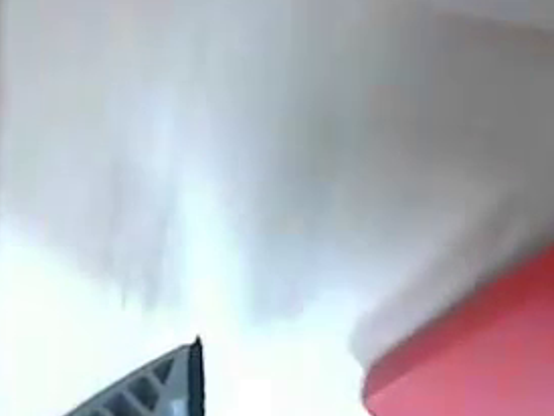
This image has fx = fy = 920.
Operator: Estimate the distance from the camera to pixel (221,81). Report lengths in centimetres.
Robot: approximately 11.8 centimetres
Operator: Tell me the distance from the viewpoint to pixel (300,25). Report lengths in centimetres.
Robot: approximately 11.4 centimetres
Operator: I'd like the distance from the camera to pixel (348,104). Report lengths in centimetres.
Robot: approximately 11.8 centimetres
Operator: Pixel (447,196) is how far from the camera in centimetres?
Robot: approximately 12.4 centimetres
Operator: From the camera, how far is pixel (21,130) in centimetres?
Robot: approximately 12.0 centimetres
Operator: Checking: how far is pixel (37,140) from my camera right now in centimetres?
Robot: approximately 12.0 centimetres
Operator: What's the distance to pixel (415,368) from the camera position in centimetres?
Robot: approximately 12.6 centimetres
